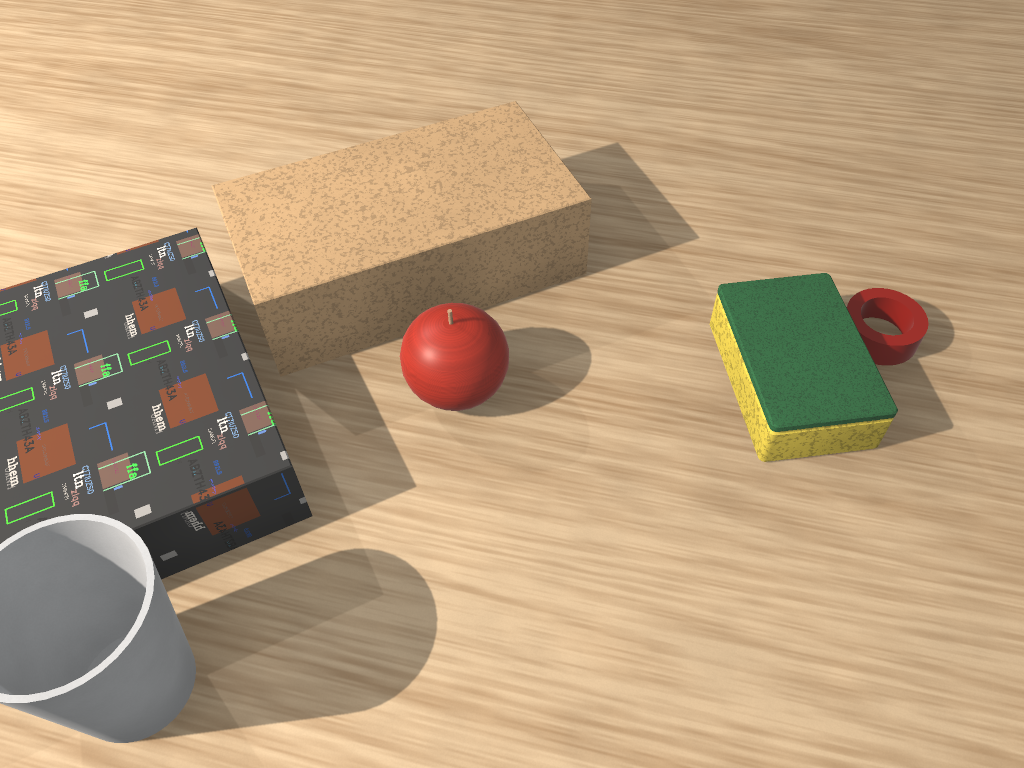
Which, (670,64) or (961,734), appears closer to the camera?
(961,734)

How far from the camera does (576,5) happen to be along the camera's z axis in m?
0.813

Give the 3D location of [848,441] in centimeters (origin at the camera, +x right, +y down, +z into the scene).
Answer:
(19.0, 3.3, 48.9)

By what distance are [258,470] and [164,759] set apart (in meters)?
0.140

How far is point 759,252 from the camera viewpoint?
603 millimetres

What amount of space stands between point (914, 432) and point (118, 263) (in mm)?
491

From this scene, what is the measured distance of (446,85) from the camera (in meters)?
0.736

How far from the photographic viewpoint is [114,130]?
2.314ft

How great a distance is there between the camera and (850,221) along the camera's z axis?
0.621 meters

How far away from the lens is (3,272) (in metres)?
0.605

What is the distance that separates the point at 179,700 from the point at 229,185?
314mm

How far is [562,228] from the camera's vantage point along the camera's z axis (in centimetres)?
54.9

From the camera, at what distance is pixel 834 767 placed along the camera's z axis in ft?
1.295

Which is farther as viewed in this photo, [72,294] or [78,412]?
[72,294]

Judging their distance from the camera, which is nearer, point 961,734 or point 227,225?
point 961,734

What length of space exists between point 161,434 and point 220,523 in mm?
57

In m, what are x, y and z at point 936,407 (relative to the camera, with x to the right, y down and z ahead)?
(0.255, 0.014, 0.518)
